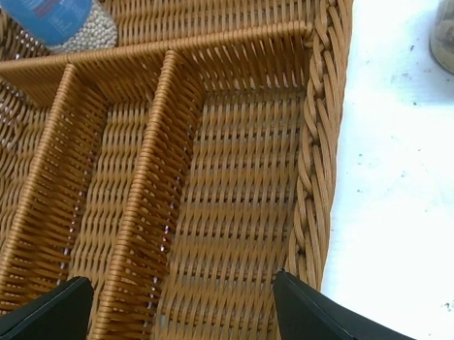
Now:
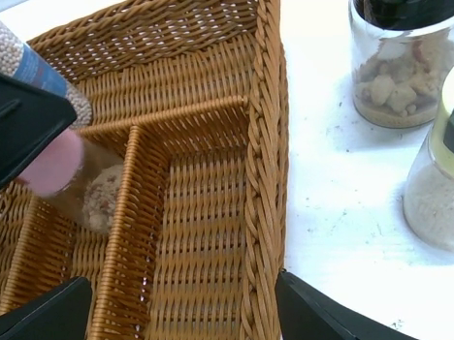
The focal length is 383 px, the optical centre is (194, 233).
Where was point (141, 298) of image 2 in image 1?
[161, 248]
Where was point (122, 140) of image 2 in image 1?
[153, 68]
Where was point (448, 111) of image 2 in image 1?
out of view
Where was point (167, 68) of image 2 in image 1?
out of view
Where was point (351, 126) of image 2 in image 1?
[423, 75]
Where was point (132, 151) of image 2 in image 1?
[166, 80]
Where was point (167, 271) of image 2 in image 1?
[191, 221]
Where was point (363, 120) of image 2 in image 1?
[438, 69]
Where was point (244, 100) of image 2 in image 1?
[308, 28]
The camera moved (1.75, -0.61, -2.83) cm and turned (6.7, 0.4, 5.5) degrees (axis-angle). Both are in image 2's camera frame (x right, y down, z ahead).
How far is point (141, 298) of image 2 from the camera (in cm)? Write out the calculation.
Match in image 1: (161, 248)
Lens distortion: small
Without the rotation = (161, 248) rotated by (-6.7, -0.4, -5.5) degrees = (162, 297)
Shift in x = 162 - 141 = 21 px
Pixels from centre = 162 - 194 = -32 px
Depth = (focal length * move right - pixels from centre * move ahead) / shift = (383 * 1.75 - (-32) * (-2.83)) / 21 = (670.25 - 90.56) / 21 = 579.69 / 21 = 27.6 cm
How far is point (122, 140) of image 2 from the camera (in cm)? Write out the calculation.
Match in image 1: (153, 68)
Lens distortion: small
Without the rotation = (153, 68) rotated by (-6.7, -0.4, -5.5) degrees = (139, 123)
Shift in x = 139 - 122 = 17 px
Pixels from centre = 139 - 194 = -55 px
Depth = (focal length * move right - pixels from centre * move ahead) / shift = (383 * 1.75 - (-55) * (-2.83)) / 17 = (670.25 - 155.65) / 17 = 514.6 / 17 = 30.3 cm
